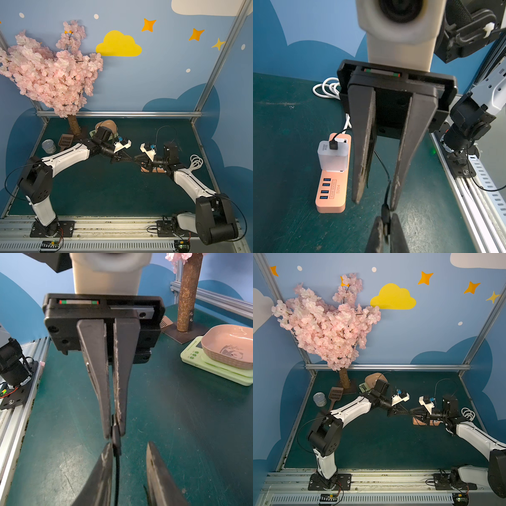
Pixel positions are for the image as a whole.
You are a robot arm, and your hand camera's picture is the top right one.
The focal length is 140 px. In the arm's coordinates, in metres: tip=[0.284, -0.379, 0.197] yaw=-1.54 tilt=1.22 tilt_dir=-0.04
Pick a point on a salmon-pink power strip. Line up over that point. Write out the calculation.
Salmon-pink power strip: at (331, 192)
Spot straight below the gripper: (385, 217)
Error right in the picture: about -0.067 m
Error up in the picture: about 0.073 m
Picture right, in the arm's axes = (cos(yaw), sin(yaw)) = (cos(-1.54), sin(-1.54)) = (0.031, -1.000)
Picture up, in the arm's axes = (-sin(yaw), cos(yaw)) = (1.000, 0.031)
Move = error right * picture right + error up * picture up = -0.067 * (0.031, -1.000) + 0.073 * (1.000, 0.031) = (0.071, 0.069) m
Target = tip + move = (0.284, -0.379) + (0.071, 0.069) = (0.355, -0.310) m
Distance to move = sqrt(0.071^2 + 0.069^2) = 0.099 m
Lined up already (within 0.02 m)? 0.099 >= 0.02, so no
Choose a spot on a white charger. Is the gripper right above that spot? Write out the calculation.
White charger: at (333, 153)
Spot straight below the gripper: (385, 217)
Error right in the picture: about -0.070 m
Error up in the picture: about 0.118 m
Picture right, in the arm's axes = (cos(yaw), sin(yaw)) = (cos(-1.54), sin(-1.54)) = (0.031, -1.000)
Picture up, in the arm's axes = (-sin(yaw), cos(yaw)) = (1.000, 0.031)
Move = error right * picture right + error up * picture up = -0.070 * (0.031, -1.000) + 0.118 * (1.000, 0.031) = (0.116, 0.074) m
Target = tip + move = (0.284, -0.379) + (0.116, 0.074) = (0.400, -0.305) m
Distance to move = sqrt(0.116^2 + 0.074^2) = 0.138 m
Lined up (within 0.02 m)? 0.138 >= 0.02, so no
